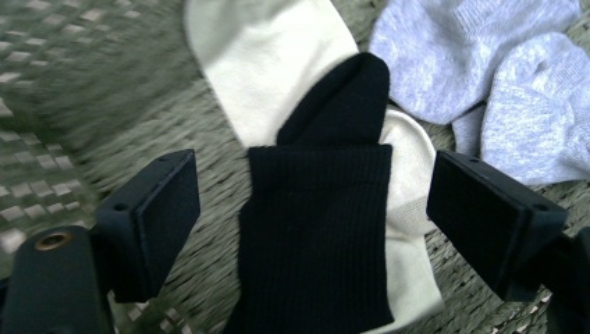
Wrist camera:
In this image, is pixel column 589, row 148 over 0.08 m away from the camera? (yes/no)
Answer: yes
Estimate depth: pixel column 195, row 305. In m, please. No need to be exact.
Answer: Relative to the camera, pixel column 195, row 305 sits at a depth of 0.16 m.
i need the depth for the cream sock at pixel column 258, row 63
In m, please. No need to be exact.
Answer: The cream sock at pixel column 258, row 63 is at a depth of 0.16 m.
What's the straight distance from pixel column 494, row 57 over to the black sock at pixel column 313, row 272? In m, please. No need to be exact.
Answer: Going straight from pixel column 494, row 57 to the black sock at pixel column 313, row 272 covers 0.14 m.
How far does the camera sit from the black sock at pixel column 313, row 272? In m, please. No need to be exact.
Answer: Looking through the camera, the black sock at pixel column 313, row 272 is about 0.15 m away.
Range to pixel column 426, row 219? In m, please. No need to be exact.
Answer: Looking through the camera, pixel column 426, row 219 is about 0.16 m away.
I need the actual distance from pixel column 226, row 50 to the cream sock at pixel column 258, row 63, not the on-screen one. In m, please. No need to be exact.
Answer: The cream sock at pixel column 258, row 63 lies at a distance from pixel column 226, row 50 of about 0.02 m.
